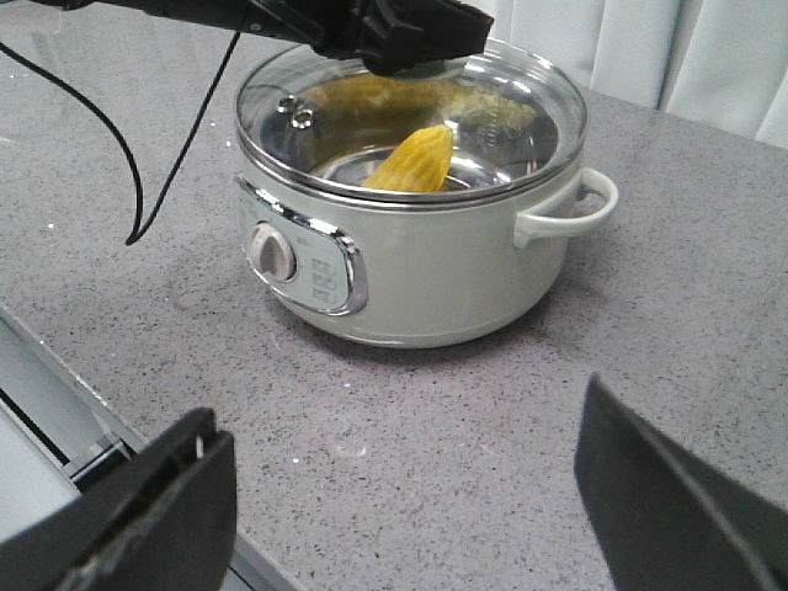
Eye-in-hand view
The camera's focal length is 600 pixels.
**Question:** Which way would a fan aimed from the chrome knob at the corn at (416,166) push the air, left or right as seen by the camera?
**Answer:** right

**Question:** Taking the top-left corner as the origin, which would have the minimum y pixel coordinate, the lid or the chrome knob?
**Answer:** the lid

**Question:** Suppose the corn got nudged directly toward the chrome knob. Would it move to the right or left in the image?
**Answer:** left

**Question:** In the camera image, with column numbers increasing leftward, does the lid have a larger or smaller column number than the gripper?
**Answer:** larger

